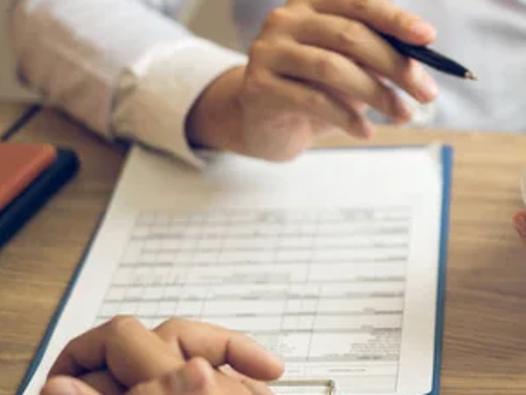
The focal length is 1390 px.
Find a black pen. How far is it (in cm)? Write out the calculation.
Position in the image: (430, 57)
Edge pixels: (378, 33), (476, 78)
Size in pixels = √((476 - 378)² + (78 - 33)²) = 108 px
Real size ≈ 6.4 cm
Depth = focal length · real size / size in pixels = 1390 · 6.4 / 108 = 82.4 cm
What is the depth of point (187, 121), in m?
0.96
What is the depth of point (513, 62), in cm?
111.2
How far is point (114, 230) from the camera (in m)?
0.90
